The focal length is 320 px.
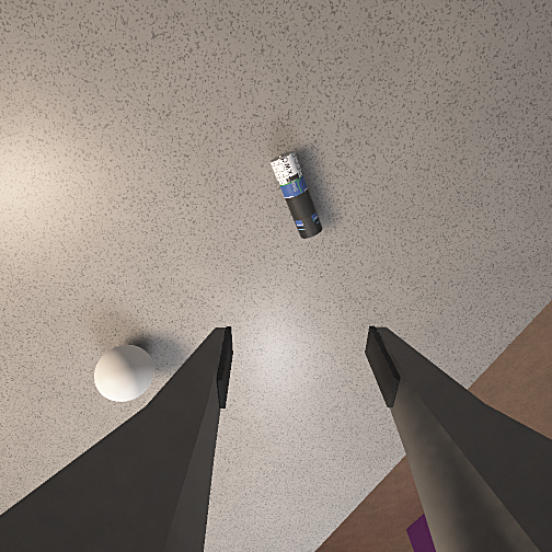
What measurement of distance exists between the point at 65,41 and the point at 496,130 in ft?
1.097

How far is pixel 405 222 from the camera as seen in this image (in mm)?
303

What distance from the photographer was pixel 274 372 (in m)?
0.377

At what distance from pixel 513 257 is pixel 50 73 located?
1.408 ft

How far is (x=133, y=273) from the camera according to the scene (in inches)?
12.18

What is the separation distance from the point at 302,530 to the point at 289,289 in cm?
47.8

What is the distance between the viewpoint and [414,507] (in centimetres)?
178.4

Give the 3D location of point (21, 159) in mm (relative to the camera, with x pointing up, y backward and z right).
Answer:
(94, -259, -206)

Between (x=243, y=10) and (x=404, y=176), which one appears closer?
(x=243, y=10)

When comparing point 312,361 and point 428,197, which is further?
point 312,361

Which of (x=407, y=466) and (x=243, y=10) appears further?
(x=407, y=466)

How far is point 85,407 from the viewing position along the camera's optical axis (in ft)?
1.267

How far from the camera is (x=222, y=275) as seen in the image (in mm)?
316

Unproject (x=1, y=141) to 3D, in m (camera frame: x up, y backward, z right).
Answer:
(0.105, -0.252, -0.217)

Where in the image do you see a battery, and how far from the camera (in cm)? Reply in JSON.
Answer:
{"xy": [297, 194], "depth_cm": 26.4}

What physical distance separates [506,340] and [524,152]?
20.8 cm

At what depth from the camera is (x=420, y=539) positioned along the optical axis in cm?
177.9

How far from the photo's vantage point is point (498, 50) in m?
0.247

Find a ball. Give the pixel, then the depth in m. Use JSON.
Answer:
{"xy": [124, 372], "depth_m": 0.303}
